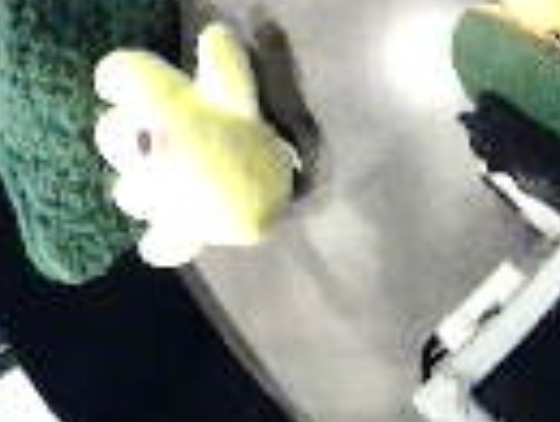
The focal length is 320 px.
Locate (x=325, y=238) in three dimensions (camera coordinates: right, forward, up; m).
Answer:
(0.018, 0.138, -0.012)

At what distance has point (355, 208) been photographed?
0.12m

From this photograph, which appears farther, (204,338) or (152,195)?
(204,338)

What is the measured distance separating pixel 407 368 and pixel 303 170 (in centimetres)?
10.4

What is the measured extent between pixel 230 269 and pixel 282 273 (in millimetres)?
48

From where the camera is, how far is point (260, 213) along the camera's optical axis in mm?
109

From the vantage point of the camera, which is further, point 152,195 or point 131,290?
point 131,290

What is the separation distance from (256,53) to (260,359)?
0.21 m

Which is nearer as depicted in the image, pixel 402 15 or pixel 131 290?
pixel 402 15

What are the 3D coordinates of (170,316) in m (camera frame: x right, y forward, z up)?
(-0.086, 0.255, -0.081)

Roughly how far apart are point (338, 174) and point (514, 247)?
0.07m

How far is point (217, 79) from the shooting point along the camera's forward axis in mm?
100

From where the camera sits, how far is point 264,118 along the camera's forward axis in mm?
133

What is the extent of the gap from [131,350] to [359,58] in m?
0.24

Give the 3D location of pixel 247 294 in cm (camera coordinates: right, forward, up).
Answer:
(-2.1, 20.9, -5.1)

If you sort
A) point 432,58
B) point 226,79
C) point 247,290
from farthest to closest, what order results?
point 247,290, point 226,79, point 432,58

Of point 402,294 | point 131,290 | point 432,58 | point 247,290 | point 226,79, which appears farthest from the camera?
point 131,290

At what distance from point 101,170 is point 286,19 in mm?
105

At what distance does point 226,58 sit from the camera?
9.9 centimetres

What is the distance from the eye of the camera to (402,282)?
0.395 feet

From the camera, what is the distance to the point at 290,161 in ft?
0.38

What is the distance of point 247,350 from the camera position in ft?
0.84

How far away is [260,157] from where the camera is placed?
0.10 metres
